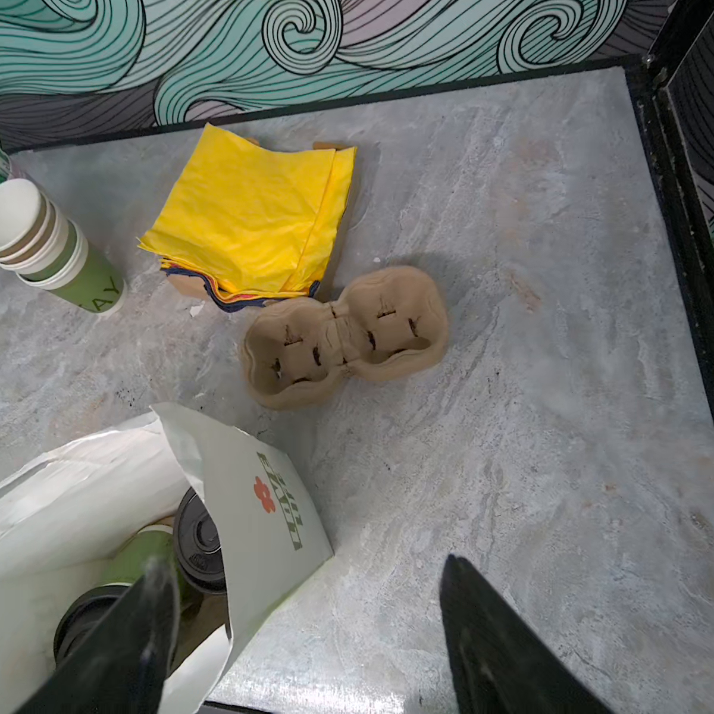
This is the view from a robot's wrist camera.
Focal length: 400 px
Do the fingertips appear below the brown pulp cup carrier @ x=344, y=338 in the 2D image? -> Yes
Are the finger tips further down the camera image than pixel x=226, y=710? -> No
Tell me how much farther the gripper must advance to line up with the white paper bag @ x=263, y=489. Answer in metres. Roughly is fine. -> 0.16 m
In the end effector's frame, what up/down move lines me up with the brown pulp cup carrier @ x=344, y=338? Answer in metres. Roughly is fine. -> 0.09 m down
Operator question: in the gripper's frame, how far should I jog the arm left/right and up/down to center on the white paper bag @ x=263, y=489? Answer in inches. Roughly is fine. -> 1 in to the left / 5 in down
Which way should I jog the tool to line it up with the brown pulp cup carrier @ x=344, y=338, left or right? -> Right
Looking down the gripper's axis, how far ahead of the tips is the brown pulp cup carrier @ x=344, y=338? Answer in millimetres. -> 321 mm
